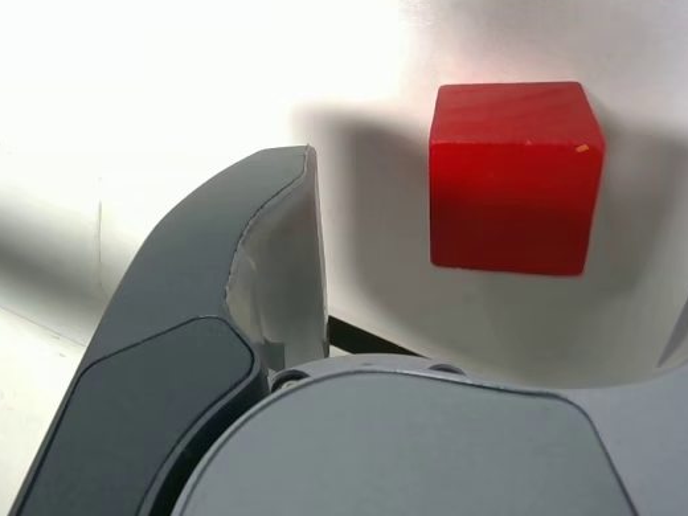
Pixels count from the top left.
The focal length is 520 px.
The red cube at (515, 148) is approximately 3.9 cm in width.
